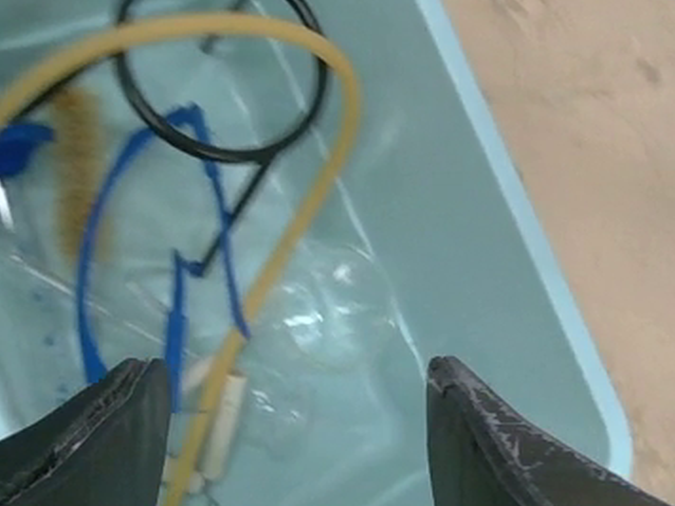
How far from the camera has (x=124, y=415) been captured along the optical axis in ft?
0.366

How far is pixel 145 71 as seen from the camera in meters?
0.408

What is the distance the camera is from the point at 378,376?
426 millimetres

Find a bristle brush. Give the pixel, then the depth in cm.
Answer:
(76, 156), 37.9 cm

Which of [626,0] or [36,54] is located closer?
[36,54]

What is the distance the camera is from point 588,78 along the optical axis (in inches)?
21.52

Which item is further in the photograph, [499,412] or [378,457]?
[378,457]

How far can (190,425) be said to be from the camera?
0.369 metres

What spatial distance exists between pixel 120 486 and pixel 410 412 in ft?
1.055

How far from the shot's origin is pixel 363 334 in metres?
0.423

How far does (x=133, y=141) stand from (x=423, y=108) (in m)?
0.144

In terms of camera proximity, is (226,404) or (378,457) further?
(378,457)

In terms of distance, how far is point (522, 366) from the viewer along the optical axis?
0.343 metres

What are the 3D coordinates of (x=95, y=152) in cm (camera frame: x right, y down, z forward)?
(-11.5, -4.8, 38.5)

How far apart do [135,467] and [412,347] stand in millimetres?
294

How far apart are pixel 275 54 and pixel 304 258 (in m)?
0.105

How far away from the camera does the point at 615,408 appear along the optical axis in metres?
0.320

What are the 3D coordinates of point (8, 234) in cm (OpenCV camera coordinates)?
(-15.0, -0.9, 36.9)

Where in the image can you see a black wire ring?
[215,61]
